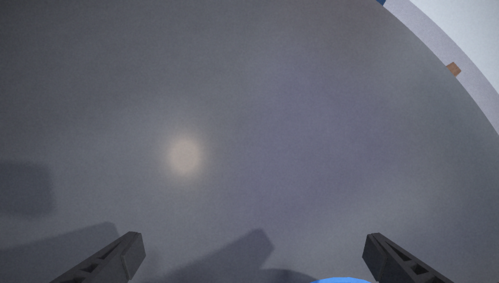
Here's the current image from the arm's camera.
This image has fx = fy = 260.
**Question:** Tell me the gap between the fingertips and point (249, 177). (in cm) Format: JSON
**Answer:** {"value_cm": 7.2}

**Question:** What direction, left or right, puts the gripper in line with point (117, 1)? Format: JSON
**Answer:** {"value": "left"}

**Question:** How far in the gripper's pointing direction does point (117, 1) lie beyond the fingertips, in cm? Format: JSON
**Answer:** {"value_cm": 18.3}

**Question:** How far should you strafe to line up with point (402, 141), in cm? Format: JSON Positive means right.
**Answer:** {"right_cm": 15.0}

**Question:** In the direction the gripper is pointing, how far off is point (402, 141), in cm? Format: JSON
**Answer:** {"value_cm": 13.2}

